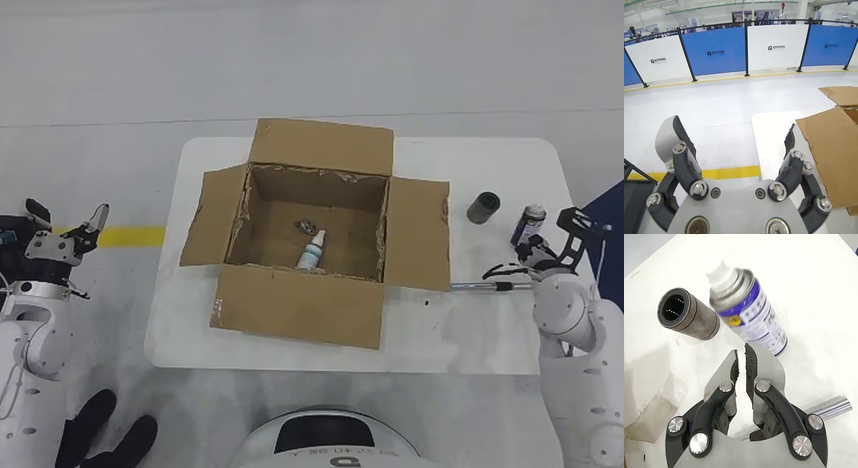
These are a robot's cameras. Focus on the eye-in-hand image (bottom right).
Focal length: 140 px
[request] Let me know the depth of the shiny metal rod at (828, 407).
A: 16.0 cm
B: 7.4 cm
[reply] A
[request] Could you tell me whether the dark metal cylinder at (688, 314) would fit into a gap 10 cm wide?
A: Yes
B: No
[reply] A
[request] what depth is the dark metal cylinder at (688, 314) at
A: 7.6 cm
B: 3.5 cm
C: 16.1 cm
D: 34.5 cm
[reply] C
